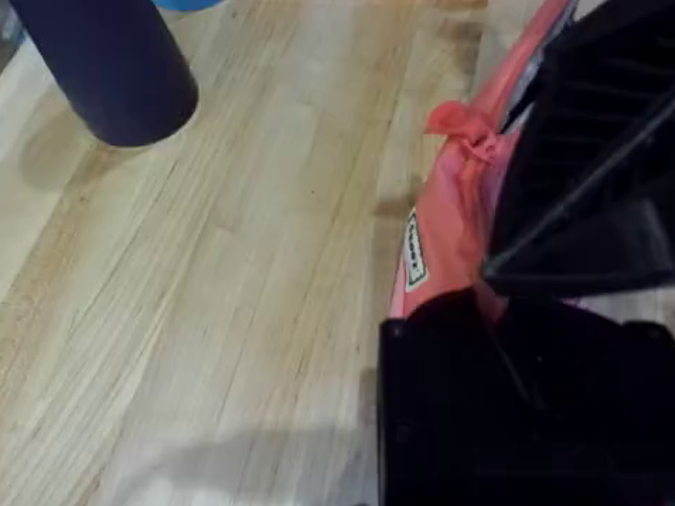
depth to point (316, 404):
254 mm
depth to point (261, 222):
302 mm
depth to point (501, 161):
185 mm
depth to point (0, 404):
265 mm
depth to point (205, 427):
253 mm
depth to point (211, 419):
255 mm
